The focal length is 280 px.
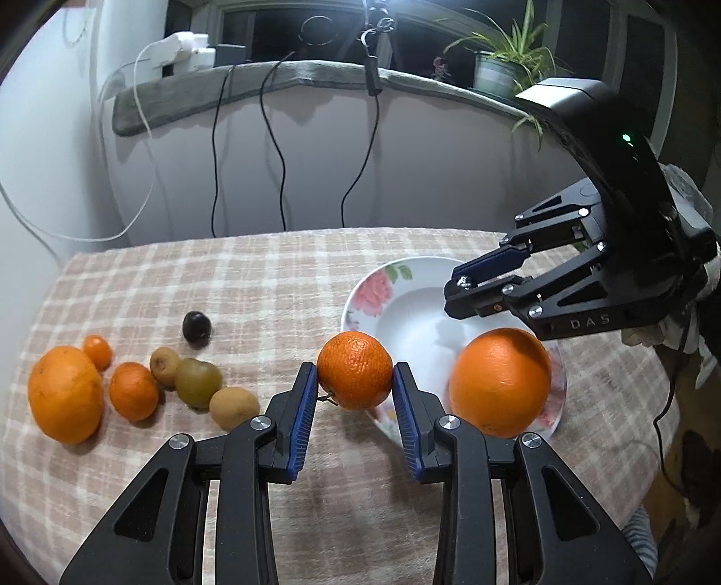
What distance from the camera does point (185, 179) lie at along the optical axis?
371 mm

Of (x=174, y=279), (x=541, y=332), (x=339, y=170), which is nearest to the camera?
(x=541, y=332)

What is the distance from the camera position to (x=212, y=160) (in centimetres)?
36.4

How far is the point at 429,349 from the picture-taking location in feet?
0.678

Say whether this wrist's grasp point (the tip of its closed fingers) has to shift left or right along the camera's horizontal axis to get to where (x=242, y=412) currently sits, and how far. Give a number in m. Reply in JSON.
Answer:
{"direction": "left", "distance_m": 0.064}

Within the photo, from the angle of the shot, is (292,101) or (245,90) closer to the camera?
(245,90)

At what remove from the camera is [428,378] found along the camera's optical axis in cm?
18.9

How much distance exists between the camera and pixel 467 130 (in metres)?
0.413

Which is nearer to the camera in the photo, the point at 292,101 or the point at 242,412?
the point at 242,412

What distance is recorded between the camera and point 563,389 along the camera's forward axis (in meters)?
0.155

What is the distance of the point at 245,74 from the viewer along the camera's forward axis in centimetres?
27.4

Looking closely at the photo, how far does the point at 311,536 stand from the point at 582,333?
0.568ft

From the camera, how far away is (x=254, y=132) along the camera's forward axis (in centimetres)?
35.3

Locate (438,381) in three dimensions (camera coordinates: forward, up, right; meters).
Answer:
(0.187, -0.059, 0.060)

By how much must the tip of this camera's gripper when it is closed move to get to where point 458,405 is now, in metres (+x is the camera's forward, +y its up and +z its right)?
(0.012, -0.026, 0.059)

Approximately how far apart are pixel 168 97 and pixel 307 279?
1.204ft

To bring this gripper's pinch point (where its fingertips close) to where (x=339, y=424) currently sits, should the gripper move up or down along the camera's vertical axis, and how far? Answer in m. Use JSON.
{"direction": "down", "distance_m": 0.045}

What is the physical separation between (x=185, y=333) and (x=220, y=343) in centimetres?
2.9

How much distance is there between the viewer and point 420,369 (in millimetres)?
193

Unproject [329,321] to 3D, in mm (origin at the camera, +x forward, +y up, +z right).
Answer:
(221, -17, -21)

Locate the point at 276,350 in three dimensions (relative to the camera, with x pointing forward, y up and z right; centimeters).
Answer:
(19.4, -3.7, -5.7)

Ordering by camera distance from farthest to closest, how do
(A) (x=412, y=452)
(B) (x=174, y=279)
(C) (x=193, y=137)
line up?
(C) (x=193, y=137) → (B) (x=174, y=279) → (A) (x=412, y=452)

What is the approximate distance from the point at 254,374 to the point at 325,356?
83 millimetres

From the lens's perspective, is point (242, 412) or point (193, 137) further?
point (193, 137)

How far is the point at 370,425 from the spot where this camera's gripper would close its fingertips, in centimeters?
5.8

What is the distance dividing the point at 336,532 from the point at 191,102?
0.507 meters

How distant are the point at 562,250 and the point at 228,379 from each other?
0.513m
